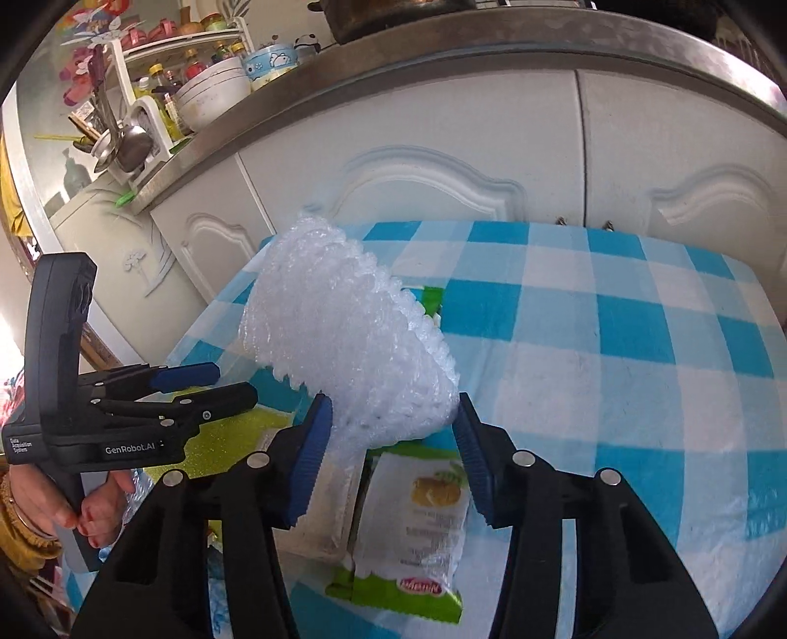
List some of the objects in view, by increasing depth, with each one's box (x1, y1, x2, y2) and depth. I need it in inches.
yellow green packet: [144, 405, 293, 543], 6.6 in
white bowl: [177, 74, 251, 132], 11.6 in

